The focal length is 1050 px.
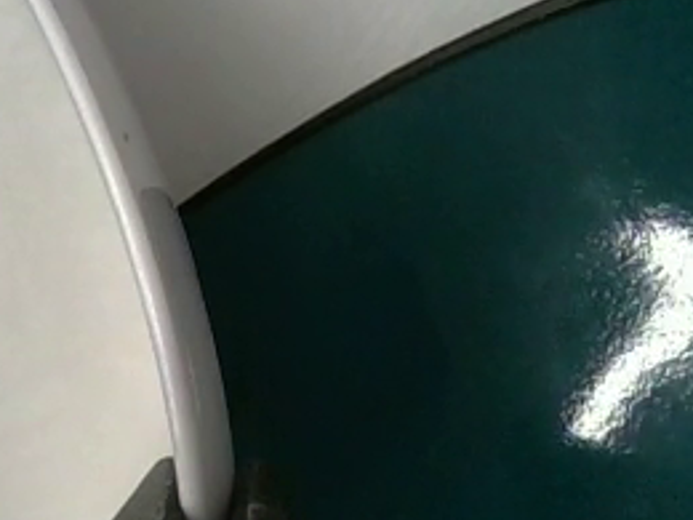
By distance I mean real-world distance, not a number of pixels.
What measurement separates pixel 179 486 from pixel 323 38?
0.464ft

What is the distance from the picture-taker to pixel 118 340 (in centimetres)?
17.7

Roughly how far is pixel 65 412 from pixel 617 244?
105 mm

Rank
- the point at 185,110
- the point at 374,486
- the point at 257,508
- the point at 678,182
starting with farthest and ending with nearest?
the point at 185,110, the point at 374,486, the point at 678,182, the point at 257,508

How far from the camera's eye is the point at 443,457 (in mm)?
206

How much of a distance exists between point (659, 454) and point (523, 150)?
0.060 meters

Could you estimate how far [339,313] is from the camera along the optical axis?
0.708ft

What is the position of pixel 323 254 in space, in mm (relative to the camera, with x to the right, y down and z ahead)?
(-5, -1, 217)

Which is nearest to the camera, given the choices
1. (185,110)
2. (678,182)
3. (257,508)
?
(257,508)

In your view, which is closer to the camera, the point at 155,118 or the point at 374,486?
the point at 374,486

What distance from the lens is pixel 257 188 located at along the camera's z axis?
222 millimetres

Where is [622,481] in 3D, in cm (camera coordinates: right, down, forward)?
(5.0, 4.0, 19.1)

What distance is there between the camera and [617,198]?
192 millimetres

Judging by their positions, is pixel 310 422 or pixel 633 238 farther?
pixel 310 422

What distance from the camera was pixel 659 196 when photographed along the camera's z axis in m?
0.188

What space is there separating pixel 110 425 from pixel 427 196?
76mm

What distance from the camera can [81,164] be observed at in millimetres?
182

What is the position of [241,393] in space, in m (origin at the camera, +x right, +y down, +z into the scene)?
(-0.023, 0.029, 0.224)

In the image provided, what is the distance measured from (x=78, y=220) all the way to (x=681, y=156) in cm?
10.5

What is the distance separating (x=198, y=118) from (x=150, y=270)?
0.128 metres

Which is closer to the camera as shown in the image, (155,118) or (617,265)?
(617,265)

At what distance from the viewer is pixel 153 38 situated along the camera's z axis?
26.1cm

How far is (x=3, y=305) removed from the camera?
0.204 m
